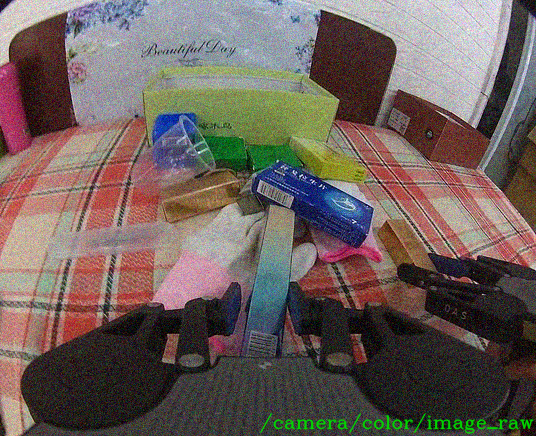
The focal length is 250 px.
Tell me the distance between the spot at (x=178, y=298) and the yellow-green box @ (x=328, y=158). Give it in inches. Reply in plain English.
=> Going straight from the spot at (x=178, y=298) to the yellow-green box @ (x=328, y=158) covers 9.0 in.
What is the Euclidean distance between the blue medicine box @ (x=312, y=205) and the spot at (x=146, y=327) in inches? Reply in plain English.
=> The 3D distance between the blue medicine box @ (x=312, y=205) and the spot at (x=146, y=327) comes to 6.5 in.
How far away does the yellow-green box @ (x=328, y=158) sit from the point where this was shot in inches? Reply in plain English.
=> The camera's distance to the yellow-green box @ (x=328, y=158) comes out to 11.4 in.
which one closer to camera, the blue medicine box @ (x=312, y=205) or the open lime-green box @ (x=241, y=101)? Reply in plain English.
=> From the camera's viewpoint, the closer of the blue medicine box @ (x=312, y=205) and the open lime-green box @ (x=241, y=101) is the blue medicine box.
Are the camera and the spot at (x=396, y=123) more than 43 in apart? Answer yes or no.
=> No
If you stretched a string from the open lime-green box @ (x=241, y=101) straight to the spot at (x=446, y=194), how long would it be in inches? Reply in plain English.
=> The estimated distance from the spot at (x=446, y=194) to the open lime-green box @ (x=241, y=101) is 15.9 in.
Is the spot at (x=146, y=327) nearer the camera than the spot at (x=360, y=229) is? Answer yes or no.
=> Yes
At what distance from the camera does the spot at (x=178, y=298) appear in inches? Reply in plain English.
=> Looking through the camera, the spot at (x=178, y=298) is about 6.6 in away.
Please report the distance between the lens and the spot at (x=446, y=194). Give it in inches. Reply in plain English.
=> The spot at (x=446, y=194) appears at a camera distance of 15.1 in.
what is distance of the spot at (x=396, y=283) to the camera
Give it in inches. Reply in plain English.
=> The spot at (x=396, y=283) lies at roughly 9.0 in from the camera.
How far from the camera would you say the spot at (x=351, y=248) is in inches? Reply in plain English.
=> Judging by eye, the spot at (x=351, y=248) is 8.7 in from the camera.
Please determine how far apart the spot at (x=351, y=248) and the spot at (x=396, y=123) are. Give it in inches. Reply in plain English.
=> A straight line from the spot at (x=351, y=248) to the spot at (x=396, y=123) would be 19.9 in long.
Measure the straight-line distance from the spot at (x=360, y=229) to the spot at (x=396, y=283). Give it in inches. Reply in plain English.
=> The distance of the spot at (x=360, y=229) from the spot at (x=396, y=283) is about 3.4 in.
